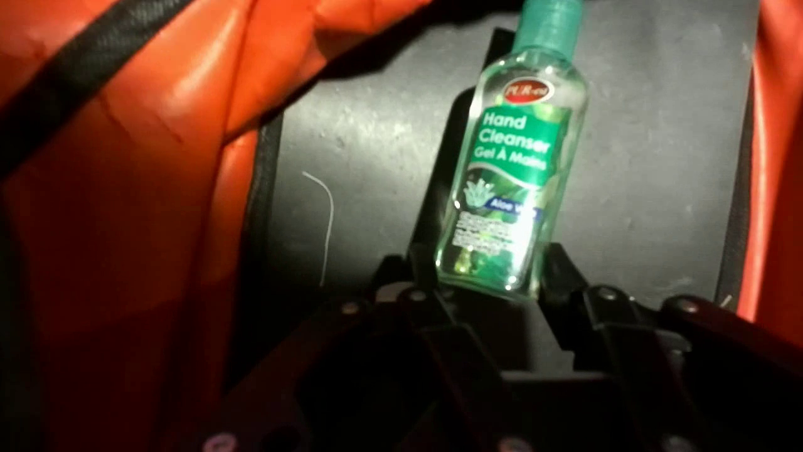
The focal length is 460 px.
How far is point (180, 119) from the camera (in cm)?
14.3
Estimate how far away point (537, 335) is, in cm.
20.6
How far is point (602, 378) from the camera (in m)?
0.097
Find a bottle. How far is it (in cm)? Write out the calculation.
Location: (531, 95)
Edge pixels: (467, 129), (572, 157)
Apparent span = √((572 − 467)² + (157 − 129)²) = 109 px
Actual span ≈ 3.7 cm
Distance = focal length × actual span / apparent span = 460 × 3.7 / 109 = 15.6 cm
